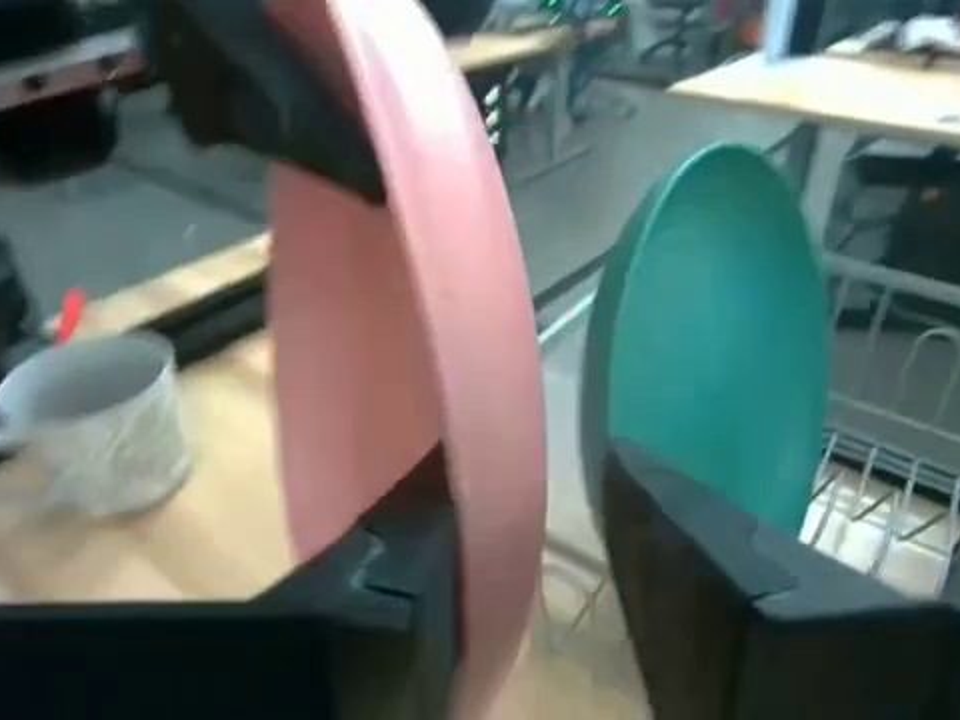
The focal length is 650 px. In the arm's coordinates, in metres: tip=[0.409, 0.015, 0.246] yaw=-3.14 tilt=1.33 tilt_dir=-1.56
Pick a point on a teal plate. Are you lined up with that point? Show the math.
Teal plate: at (709, 333)
Spot straight below the gripper: below the image
Offset right in the image ≈ 0.099 m
Offset up in the image ≈ 0.221 m
Image right, in the arm's axes = (cos(yaw), sin(yaw)) = (cos(-3.14), sin(-3.14)) = (-1.000, -0.002)
Image up, in the arm's axes = (-sin(yaw), cos(yaw)) = (0.002, -1.000)
Move = offset right × image right + offset up × image up = 0.099 × (-1.000, -0.002) + 0.221 × (0.002, -1.000) = (-0.099, -0.221) m
Goal = tip + move = (0.409, 0.015) + (-0.099, -0.221) = (0.310, -0.206) m
Distance to move = √((-0.099)² + (-0.221)²) = 0.242 m
Lined up (within 0.02 m)? 0.242 ≥ 0.02, so no
